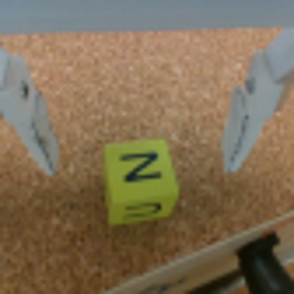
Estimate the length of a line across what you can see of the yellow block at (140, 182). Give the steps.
Actual span: about 3.4 cm
Edge pixels: (106, 182), (176, 182)
Apparent span = 176 - 106 = 70 px
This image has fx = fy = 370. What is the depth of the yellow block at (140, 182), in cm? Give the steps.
Distance from the camera = focal length * actual span / apparent span = 370 * 3.4 / 70 = 18.0 cm
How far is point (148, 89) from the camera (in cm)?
24.9
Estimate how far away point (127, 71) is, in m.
0.26
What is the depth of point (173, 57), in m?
0.27
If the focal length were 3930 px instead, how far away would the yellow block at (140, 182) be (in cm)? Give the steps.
Distance from the camera = focal length * actual span / apparent span = 3930 * 3.4 / 70 = 190.9 cm
